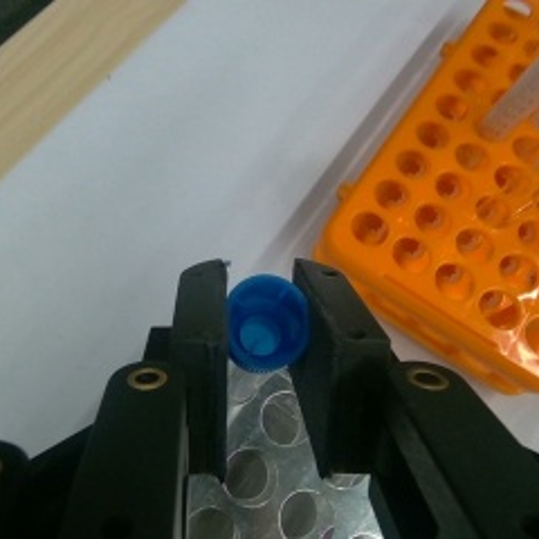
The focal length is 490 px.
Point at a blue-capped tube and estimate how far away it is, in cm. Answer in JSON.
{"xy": [266, 326], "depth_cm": 9.6}
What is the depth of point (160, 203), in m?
0.288
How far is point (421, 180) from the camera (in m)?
0.240
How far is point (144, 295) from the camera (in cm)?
26.8
